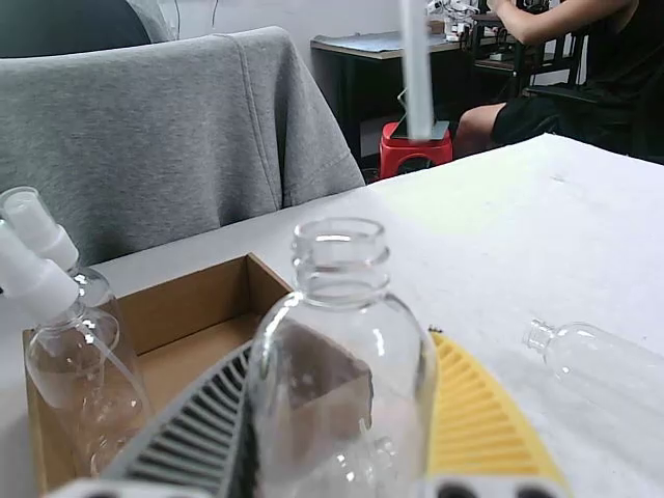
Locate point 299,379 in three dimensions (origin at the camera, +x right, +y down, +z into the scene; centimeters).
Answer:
(-0.7, 2.7, 9.8)

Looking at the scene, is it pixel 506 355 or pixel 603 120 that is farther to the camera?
pixel 603 120

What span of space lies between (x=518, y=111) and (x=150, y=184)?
1.307 meters

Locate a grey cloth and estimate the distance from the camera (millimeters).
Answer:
(157,123), 481 millimeters

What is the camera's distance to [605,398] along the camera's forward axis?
1.077 feet

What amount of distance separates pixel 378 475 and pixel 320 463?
12 mm

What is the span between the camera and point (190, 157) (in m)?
0.514

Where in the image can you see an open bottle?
(342, 342)

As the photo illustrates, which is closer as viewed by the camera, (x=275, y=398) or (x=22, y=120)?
(x=275, y=398)

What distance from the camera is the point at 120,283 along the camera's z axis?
486 mm

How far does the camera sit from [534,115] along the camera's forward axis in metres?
1.454

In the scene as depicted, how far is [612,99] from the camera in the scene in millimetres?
1299

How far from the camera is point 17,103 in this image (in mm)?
413

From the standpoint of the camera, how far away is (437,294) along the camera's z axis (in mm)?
445

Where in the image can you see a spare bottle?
(602, 363)

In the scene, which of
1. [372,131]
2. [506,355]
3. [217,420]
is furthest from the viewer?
[372,131]

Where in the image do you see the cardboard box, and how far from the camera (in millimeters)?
[196, 301], 396 millimeters

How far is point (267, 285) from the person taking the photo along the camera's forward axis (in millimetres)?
397

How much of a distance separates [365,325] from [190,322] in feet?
1.092

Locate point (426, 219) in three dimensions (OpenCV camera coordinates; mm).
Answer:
(115, -39, 570)

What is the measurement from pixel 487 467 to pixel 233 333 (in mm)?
349
